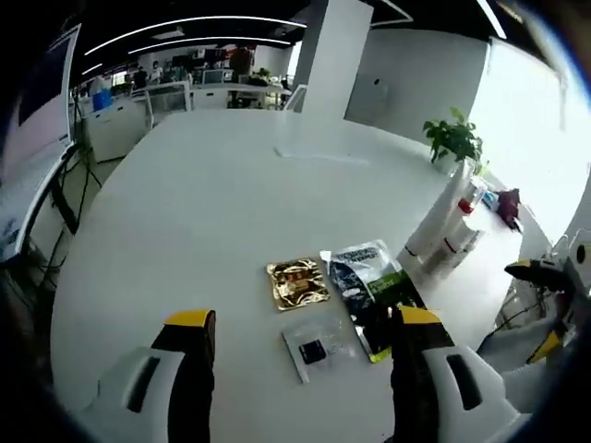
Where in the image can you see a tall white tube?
(432, 225)

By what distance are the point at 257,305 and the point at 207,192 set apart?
8.70 inches

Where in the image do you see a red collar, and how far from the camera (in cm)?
(465, 206), 19.9 cm

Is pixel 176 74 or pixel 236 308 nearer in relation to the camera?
pixel 236 308

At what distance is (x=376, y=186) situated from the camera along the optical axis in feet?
1.48

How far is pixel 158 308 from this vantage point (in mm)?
156

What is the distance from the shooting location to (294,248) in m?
0.26

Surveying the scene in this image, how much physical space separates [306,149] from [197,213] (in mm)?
373

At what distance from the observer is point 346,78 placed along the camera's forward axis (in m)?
2.25

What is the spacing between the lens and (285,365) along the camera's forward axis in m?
0.15

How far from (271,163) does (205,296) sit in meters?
0.33

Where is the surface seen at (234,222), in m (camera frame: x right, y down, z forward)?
(-0.096, 0.003, 0.275)

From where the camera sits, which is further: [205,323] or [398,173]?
[398,173]

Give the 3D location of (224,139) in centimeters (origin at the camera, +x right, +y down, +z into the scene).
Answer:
(-22.0, -24.0, 51.2)

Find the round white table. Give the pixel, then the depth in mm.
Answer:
(212,203), 297 mm

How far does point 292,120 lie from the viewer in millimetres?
804

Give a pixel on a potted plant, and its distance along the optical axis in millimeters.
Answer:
(452,138), 666 millimeters

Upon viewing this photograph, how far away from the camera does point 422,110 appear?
196.8cm

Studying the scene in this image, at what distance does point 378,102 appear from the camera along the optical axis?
258.1 centimetres

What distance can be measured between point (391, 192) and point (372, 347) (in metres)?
0.38

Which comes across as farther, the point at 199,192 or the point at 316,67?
the point at 316,67
